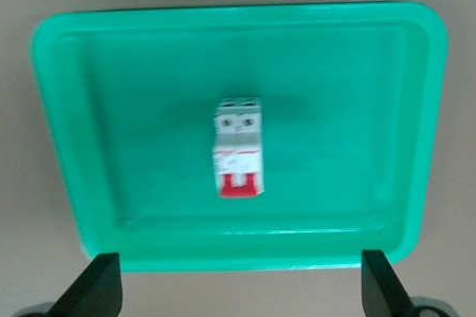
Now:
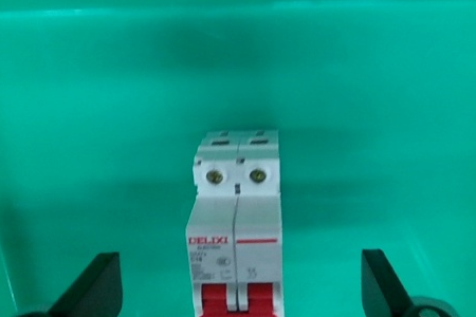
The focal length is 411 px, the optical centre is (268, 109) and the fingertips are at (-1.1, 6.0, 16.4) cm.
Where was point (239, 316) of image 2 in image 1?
[239, 188]
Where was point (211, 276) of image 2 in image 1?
[225, 170]
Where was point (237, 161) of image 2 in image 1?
[237, 114]
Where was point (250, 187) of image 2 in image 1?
[244, 127]
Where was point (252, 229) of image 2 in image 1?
[246, 147]
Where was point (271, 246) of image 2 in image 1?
[255, 154]
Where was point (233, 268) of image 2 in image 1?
[236, 165]
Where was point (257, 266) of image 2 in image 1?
[248, 164]
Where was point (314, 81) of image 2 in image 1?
[280, 71]
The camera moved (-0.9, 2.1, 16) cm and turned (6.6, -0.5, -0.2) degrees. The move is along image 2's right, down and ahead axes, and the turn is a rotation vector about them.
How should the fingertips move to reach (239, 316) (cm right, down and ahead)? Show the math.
Same point in image 1: (239, 188)
Lens distortion: small
With the camera's turn undone = (239, 188) rotated by (-6.6, 0.5, 0.2) degrees = (241, 238)
Parallax in y = 238 - 316 = -78 px
Pixels from centre = 238 - 109 = 129 px
Depth = (focal length · move down - pixels from centre · move ahead) / parallax = (411 · 2.1 - 129 · 16) / (-78) = (863.1 - 2064) / (-78) = -1200.9 / (-78) = 15.4 cm
Right of the camera = (x - centre x) · depth / focal length = (239 - 268) · 15.4 / 411 = -1.1 cm
Down from the camera = (y - centre y) · depth / focal length = (316 - 109) · 15.4 / 411 = 7.8 cm
From the fingertips = (right, down, depth) - fingertips = (-1.1, 7.8, 15.4) - (-1.1, 6.0, 16.4) = (0.0, 1.8, -1.0) cm
Is that point where the fingertips would close? maybe
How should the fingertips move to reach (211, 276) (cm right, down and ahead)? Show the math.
Same point in image 1: (225, 170)
Lens distortion: small
With the camera's turn undone = (225, 170) rotated by (-6.6, 0.5, 0.2) degrees = (227, 219)
Parallax in y = 219 - 276 = -57 px
Pixels from centre = 219 - 109 = 110 px
Depth = (focal length · move down - pixels from centre · move ahead) / parallax = (411 · 2.1 - 110 · 16) / (-57) = (863.1 - 1760) / (-57) = -896.9 / (-57) = 15.7 cm
Right of the camera = (x - centre x) · depth / focal length = (211 - 268) · 15.7 / 411 = -2.2 cm
Down from the camera = (y - centre y) · depth / focal length = (276 - 109) · 15.7 / 411 = 6.4 cm
From the fingertips = (right, down, depth) - fingertips = (-2.2, 6.4, 15.7) - (-1.1, 6.0, 16.4) = (-1.1, 0.4, -0.7) cm
Is that point where the fingertips would close? yes
